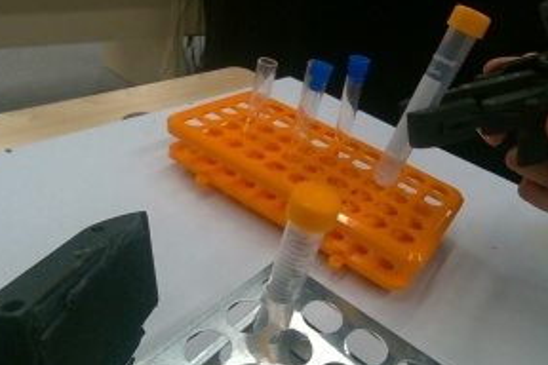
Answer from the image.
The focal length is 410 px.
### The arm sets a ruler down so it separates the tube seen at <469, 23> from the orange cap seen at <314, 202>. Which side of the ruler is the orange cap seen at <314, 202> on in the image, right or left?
left

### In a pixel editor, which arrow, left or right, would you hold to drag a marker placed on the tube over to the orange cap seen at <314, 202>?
left

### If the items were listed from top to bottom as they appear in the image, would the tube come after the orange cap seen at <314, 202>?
no

